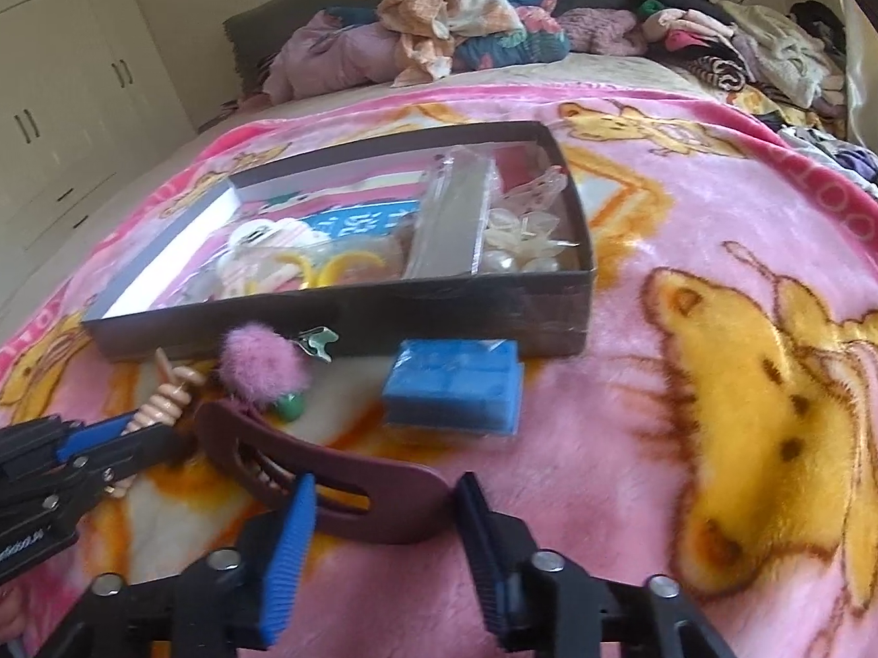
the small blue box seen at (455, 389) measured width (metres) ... 0.043
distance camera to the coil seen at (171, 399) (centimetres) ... 17.9
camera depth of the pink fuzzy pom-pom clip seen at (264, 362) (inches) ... 6.0
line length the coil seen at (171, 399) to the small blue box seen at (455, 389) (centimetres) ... 13.8
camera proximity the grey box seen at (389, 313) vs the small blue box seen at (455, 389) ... small blue box
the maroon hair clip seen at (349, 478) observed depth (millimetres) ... 113
